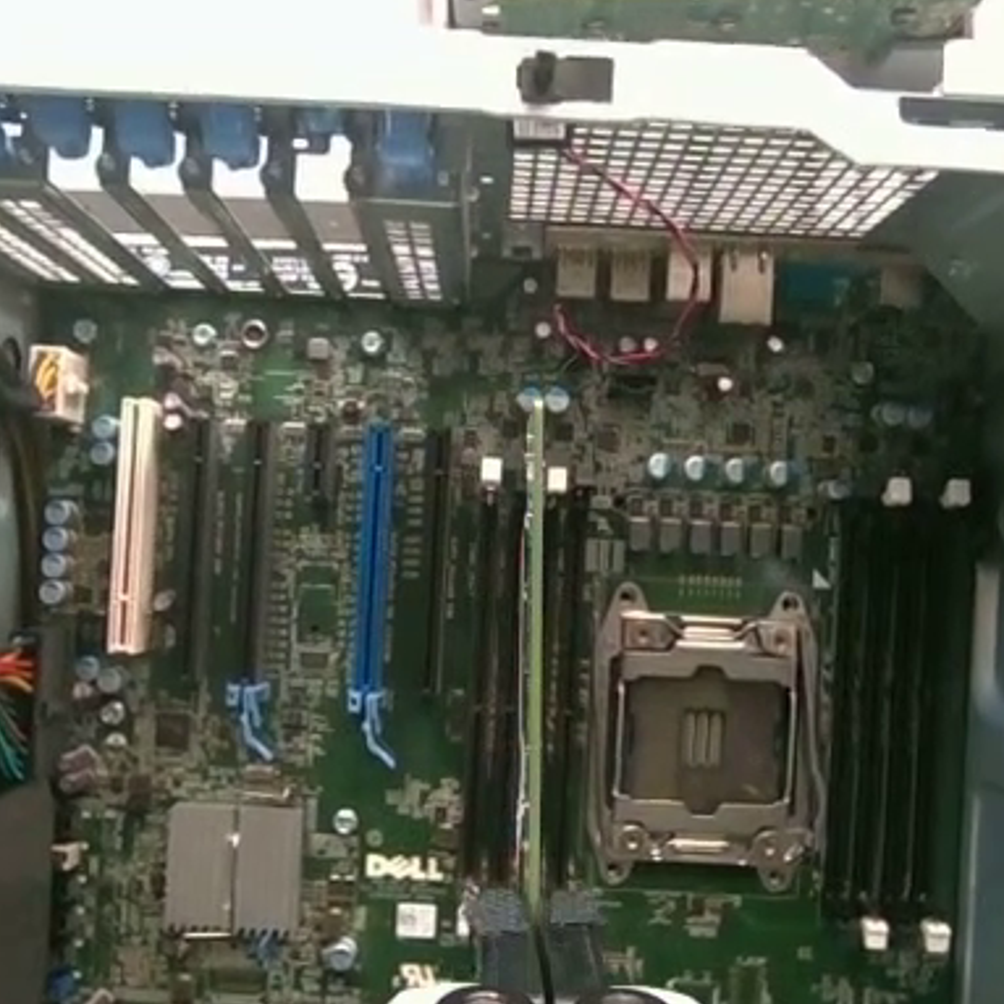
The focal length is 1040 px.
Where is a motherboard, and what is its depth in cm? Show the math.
Location: (381, 559)
Opposite edges: (71, 683), (962, 660)
Apparent span = √((962 - 71)² + (683 - 660)²) = 891 px
Physical span ≈ 30.6 cm
Distance from the camera = focal length × physical span / apparent span = 1040 × 30.6 / 891 = 35.7 cm
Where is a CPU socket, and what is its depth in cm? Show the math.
Location: (706, 743)
Opposite edges: (701, 862), (713, 616)
Apparent span = √((713 - 701)² + (862 - 616)²) = 246 px
Physical span ≈ 8.4 cm
Distance from the camera = focal length × physical span / apparent span = 1040 × 8.4 / 246 = 35.5 cm
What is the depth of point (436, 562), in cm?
35.0
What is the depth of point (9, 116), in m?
0.246
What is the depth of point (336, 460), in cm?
35.7
